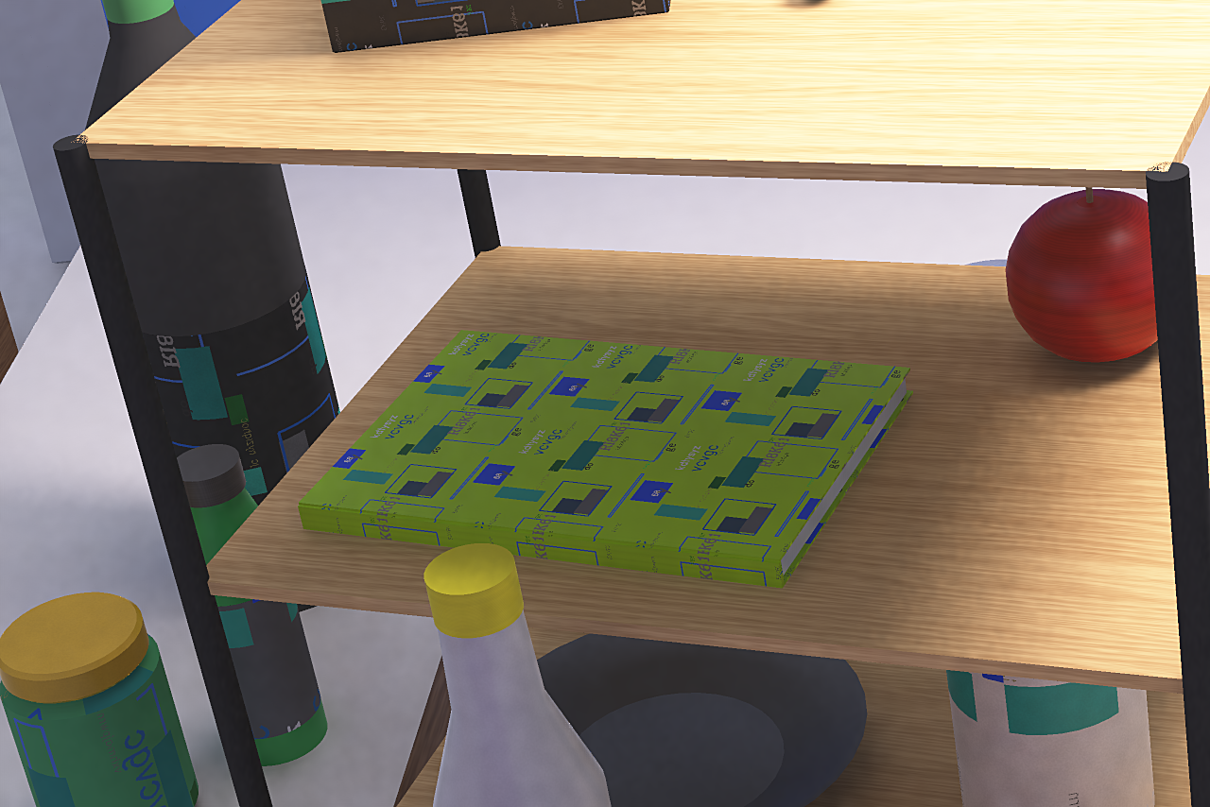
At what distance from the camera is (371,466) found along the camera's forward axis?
105.1 cm

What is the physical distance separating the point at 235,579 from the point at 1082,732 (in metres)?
0.32

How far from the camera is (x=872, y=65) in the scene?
88.4 centimetres

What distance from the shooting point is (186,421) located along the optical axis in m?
1.29

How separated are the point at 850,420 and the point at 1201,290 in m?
0.16

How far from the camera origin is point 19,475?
149.8 centimetres

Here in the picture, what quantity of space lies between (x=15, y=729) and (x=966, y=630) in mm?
445

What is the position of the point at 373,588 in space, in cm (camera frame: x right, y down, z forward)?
(-8.2, 6.6, 99.8)

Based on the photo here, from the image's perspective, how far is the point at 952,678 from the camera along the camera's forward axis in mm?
1059

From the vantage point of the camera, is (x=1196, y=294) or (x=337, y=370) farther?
(x=337, y=370)

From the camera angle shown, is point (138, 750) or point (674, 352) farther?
point (138, 750)

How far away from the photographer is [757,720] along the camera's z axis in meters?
1.19

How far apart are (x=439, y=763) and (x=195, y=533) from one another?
0.762ft

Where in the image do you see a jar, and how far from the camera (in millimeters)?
(93,707), 1149 millimeters

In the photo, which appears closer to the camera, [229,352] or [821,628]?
[821,628]

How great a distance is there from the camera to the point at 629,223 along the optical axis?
1645 mm

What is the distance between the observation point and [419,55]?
0.95 m

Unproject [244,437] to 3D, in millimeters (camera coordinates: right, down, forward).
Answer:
(-166, 16, 1287)
